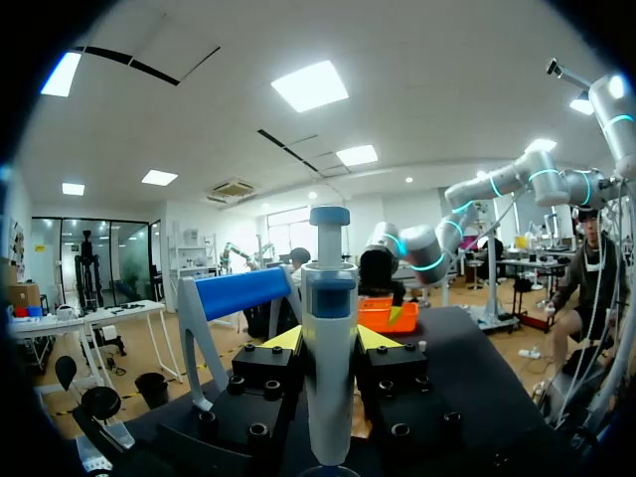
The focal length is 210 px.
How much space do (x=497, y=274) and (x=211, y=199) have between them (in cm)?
713.6

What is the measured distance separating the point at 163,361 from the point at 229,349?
2.862 ft

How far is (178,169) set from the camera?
8.754 feet

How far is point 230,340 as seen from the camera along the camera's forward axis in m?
2.42

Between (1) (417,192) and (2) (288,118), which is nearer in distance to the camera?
(2) (288,118)

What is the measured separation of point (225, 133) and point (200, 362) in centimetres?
270.5

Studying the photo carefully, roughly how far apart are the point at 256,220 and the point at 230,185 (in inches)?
107.15

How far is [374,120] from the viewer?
230.8cm

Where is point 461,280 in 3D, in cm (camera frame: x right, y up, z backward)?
(314.1, -75.4, -422.3)

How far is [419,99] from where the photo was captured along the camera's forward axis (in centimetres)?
180.3

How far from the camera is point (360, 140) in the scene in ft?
9.31

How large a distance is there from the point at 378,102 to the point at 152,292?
6388 mm

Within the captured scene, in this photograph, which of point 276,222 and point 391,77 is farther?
point 276,222

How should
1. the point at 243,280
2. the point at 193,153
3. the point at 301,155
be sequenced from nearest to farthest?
the point at 243,280
the point at 193,153
the point at 301,155

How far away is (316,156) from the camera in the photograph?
10.653ft

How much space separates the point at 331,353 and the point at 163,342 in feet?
10.83

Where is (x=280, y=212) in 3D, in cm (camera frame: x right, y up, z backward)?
(-143.5, 110.9, -623.6)

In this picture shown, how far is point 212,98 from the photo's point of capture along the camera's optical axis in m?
1.47

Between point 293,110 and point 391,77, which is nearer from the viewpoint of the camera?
point 391,77

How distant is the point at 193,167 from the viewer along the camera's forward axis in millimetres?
2768

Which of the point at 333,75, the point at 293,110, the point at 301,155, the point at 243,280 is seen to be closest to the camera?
the point at 243,280

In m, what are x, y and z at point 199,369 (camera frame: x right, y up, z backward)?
(-1.298, -1.215, -1.578)

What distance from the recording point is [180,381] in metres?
1.26
